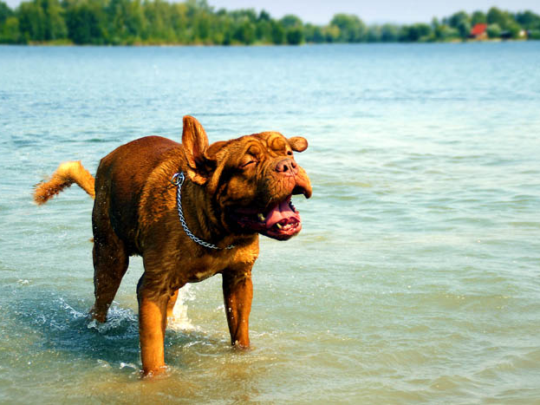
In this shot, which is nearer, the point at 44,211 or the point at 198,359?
the point at 198,359

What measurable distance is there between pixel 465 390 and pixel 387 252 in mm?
3414

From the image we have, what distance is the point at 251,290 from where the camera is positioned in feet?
17.4

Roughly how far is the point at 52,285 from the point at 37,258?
922 millimetres

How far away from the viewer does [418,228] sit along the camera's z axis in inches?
375

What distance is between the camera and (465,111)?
2551cm

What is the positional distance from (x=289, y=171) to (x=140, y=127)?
641 inches

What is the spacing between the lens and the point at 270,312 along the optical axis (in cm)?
676

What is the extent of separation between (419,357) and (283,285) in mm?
2088

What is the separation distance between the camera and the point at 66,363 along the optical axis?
221 inches

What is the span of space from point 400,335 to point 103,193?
2.75m

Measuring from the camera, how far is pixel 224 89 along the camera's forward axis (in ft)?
130

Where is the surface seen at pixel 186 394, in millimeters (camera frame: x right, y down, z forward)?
(-584, 1345, 5045)

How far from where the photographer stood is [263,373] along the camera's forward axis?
542 centimetres

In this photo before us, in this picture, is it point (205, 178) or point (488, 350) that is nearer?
point (205, 178)

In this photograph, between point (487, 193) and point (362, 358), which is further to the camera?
point (487, 193)

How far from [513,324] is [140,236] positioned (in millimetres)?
3385

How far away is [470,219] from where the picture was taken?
390 inches

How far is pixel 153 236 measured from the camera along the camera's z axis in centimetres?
495

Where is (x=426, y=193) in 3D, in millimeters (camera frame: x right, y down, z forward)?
(2529, -140, 11659)

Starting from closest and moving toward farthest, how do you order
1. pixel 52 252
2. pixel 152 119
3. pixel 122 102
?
1. pixel 52 252
2. pixel 152 119
3. pixel 122 102

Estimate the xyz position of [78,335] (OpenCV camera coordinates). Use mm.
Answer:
(-1670, 1156, 6247)

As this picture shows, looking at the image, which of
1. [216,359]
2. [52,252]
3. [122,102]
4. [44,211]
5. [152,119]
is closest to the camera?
[216,359]
